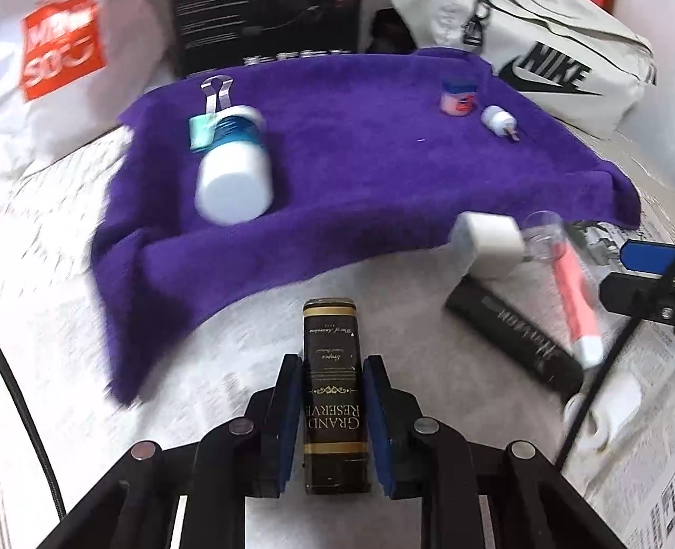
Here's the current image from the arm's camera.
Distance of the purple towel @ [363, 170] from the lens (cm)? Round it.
around 19 cm

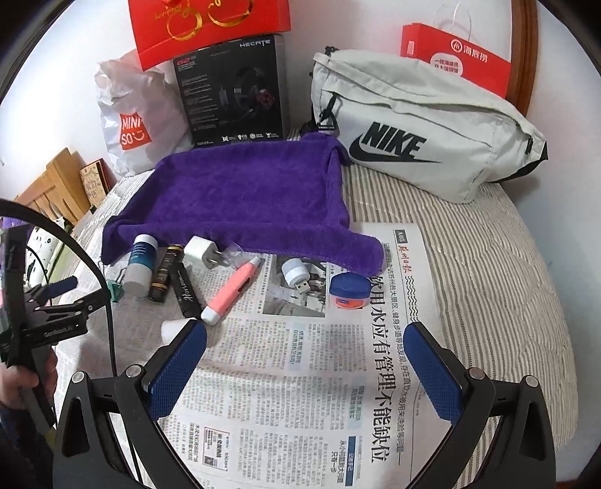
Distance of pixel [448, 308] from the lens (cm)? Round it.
around 21 cm

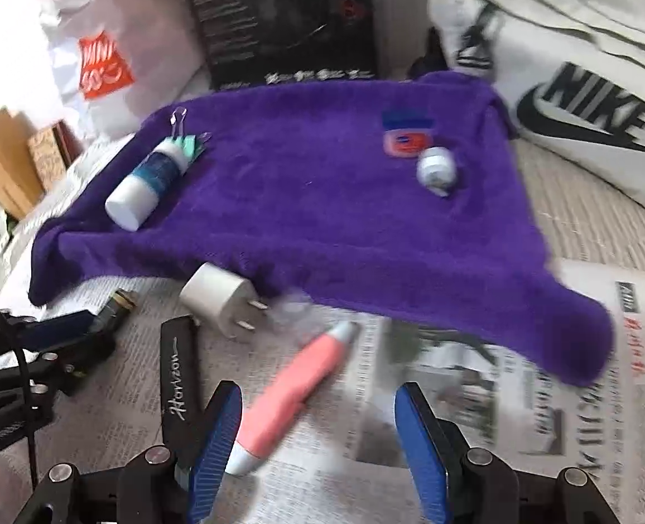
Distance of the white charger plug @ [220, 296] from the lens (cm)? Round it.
around 16 cm

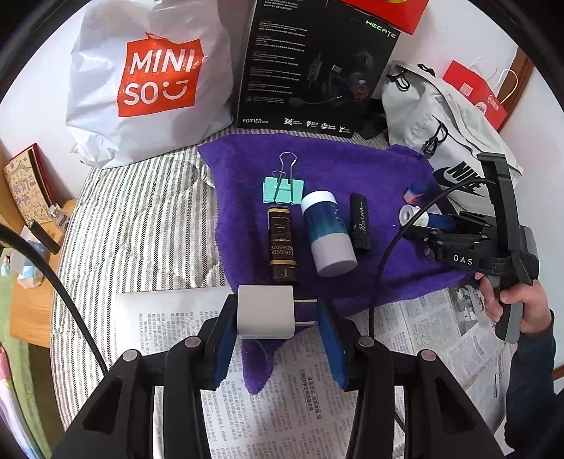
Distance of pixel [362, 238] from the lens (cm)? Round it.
around 21 cm

